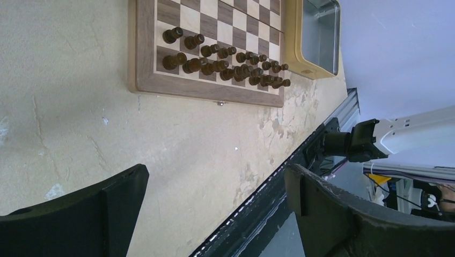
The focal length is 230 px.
Depth-wise, along the approach, the board at (x=239, y=23) lies in front of the fingers by 11.3 inches.
With the gripper as reference, the board at (x=239, y=23) sits to the right.
